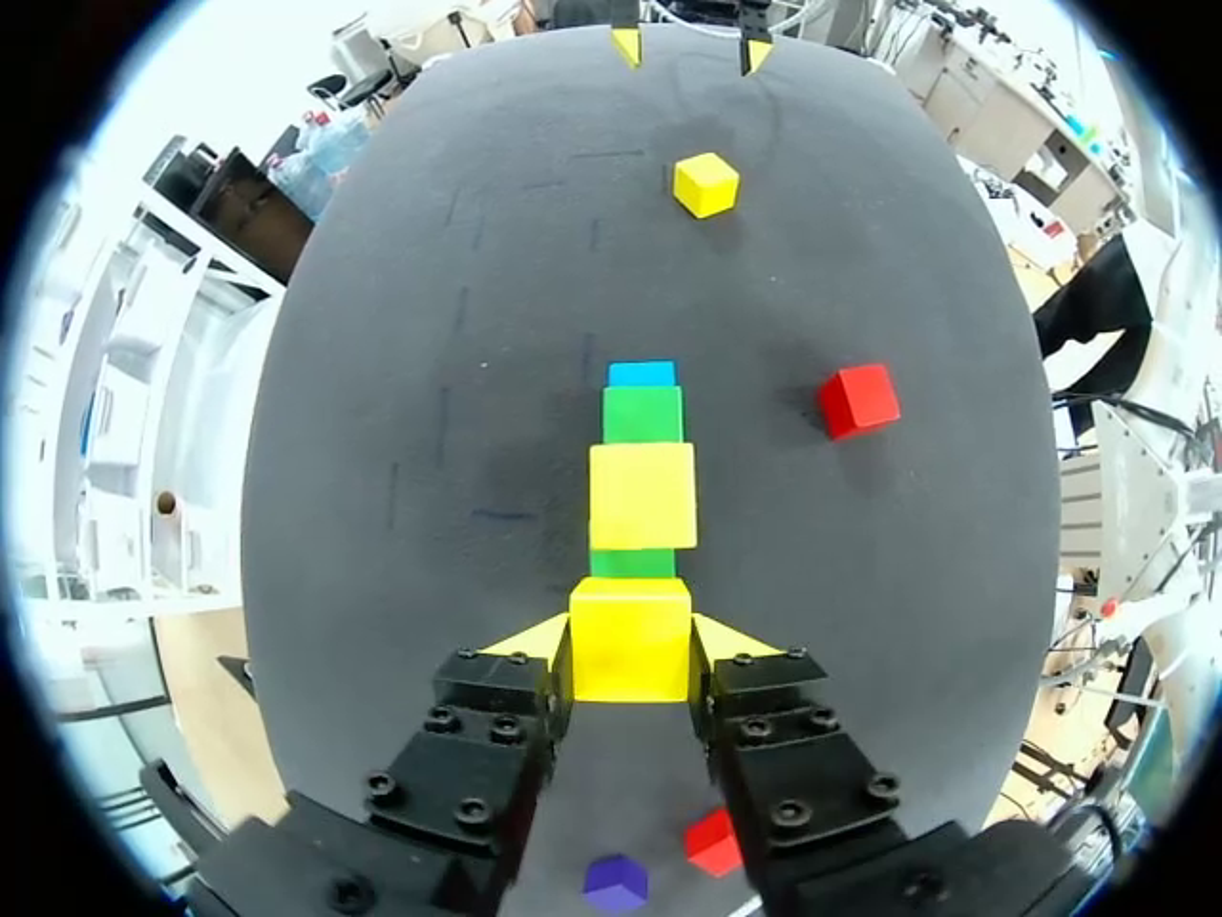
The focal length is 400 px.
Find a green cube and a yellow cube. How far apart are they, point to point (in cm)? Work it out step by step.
Green cube: at (638, 411), depth ~ 15.0 cm
Yellow cube: at (642, 482), depth ~ 11.7 cm
Gap in the image plane ~ 2.5 cm
Depth gap = 15.0 - 11.7 = 3.3 cm
Straight-line distance = sqrt(gap in the image plane**2 + depth gap**2) = sqrt(2.5**2 + 3.3**2) = 4.1 cm
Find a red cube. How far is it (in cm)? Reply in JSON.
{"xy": [860, 402], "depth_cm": 17.5}
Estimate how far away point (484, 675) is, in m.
0.08
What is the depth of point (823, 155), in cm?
23.3
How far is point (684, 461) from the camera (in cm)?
11.7
